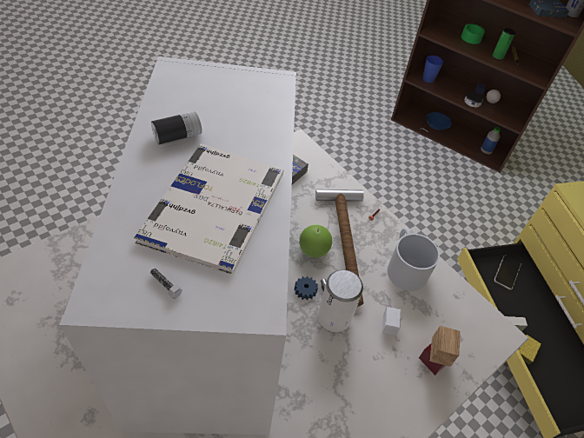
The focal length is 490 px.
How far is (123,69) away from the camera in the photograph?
2.706 m

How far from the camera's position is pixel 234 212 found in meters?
0.618

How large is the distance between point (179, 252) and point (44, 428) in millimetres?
435

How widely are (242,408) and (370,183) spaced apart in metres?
1.737

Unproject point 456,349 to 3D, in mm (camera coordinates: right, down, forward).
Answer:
(284, 226, 824)

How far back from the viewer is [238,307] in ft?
1.791

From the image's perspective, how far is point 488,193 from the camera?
92.70 inches

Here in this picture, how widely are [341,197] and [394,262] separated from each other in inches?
8.54

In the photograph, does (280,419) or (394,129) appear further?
(394,129)

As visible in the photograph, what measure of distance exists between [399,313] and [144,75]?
7.353ft

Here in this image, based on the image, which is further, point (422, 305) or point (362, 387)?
point (422, 305)

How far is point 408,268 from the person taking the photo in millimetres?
946

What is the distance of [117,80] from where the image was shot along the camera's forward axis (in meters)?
2.644

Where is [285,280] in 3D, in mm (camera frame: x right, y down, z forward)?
(-7, 72, 573)

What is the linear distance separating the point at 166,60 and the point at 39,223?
145.3 centimetres

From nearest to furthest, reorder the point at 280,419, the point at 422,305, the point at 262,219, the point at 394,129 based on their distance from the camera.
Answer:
the point at 262,219 < the point at 280,419 < the point at 422,305 < the point at 394,129

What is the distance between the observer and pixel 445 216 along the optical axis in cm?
222.9

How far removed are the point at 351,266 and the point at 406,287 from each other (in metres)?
0.121

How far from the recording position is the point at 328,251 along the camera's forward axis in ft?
3.312

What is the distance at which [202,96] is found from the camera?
77.6 centimetres

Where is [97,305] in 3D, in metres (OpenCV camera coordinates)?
(-0.204, 0.091, 0.535)

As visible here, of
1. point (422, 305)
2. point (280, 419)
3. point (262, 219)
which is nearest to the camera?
point (262, 219)
